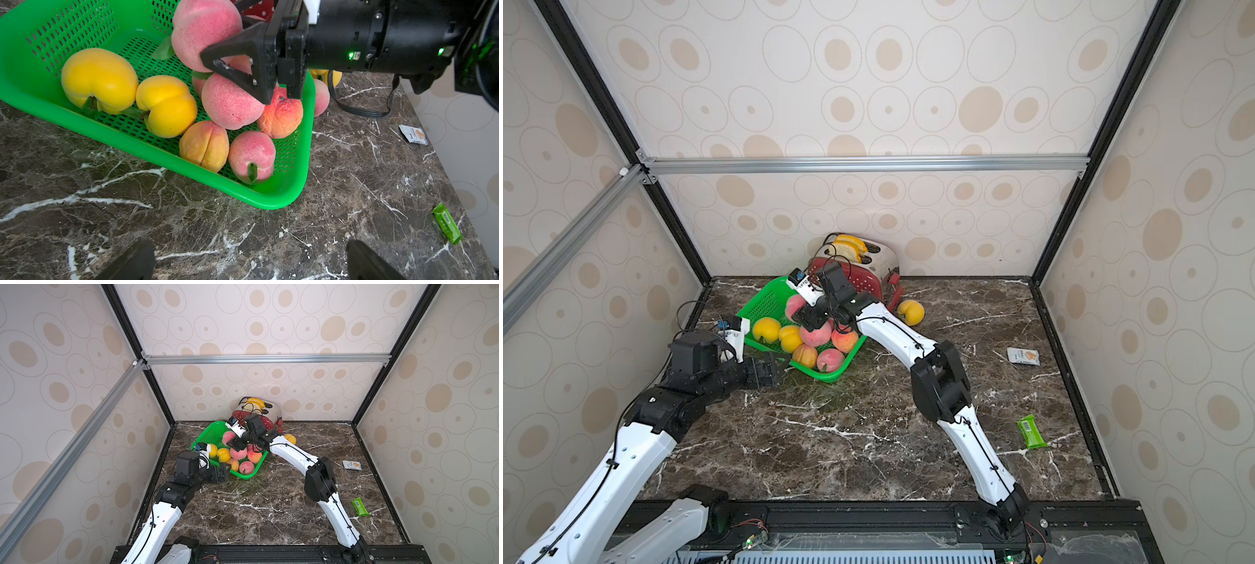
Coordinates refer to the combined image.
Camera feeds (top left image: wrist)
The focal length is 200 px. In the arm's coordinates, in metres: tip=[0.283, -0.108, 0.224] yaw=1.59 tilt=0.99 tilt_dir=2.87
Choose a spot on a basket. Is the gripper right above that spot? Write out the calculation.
Basket: pixel (56, 13)
Where the gripper would land: (186, 245)
Error right in the picture ≈ -0.190 m
Error up in the picture ≈ 0.231 m
Picture right, in the arm's axes = (cos(yaw), sin(yaw)) = (cos(1.59), sin(1.59)) = (-0.019, 1.000)
Picture up, in the arm's axes = (-sin(yaw), cos(yaw)) = (-1.000, -0.019)
Move = error right × picture right + error up × picture up = -0.190 × (-0.019, 1.000) + 0.231 × (-1.000, -0.019) = (-0.227, -0.194) m
New position = tip + move = (0.283, -0.108) + (-0.227, -0.194) = (0.056, -0.302) m
Distance to move = √((-0.227)² + (-0.194)²) = 0.299 m
Lined up (within 0.02 m)? 0.299 ≥ 0.02, so no
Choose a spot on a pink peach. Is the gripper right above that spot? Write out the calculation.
Pink peach: pixel (203, 23)
Where the gripper would land: (186, 245)
Error right in the picture ≈ -0.032 m, ignoring height (the point only appears right of the landing spot because of the viewpoint)
Error up in the picture ≈ 0.178 m
Picture right, in the arm's axes = (cos(yaw), sin(yaw)) = (cos(1.59), sin(1.59)) = (-0.019, 1.000)
Picture up, in the arm's axes = (-sin(yaw), cos(yaw)) = (-1.000, -0.019)
Move = error right × picture right + error up × picture up = -0.032 × (-0.019, 1.000) + 0.178 × (-1.000, -0.019) = (-0.177, -0.035) m
New position = tip + move = (0.283, -0.108) + (-0.177, -0.035) = (0.106, -0.143) m
Distance to move = √((-0.177)² + (-0.035)²) = 0.180 m
Lined up (within 0.02 m)? 0.180 ≥ 0.02, so no
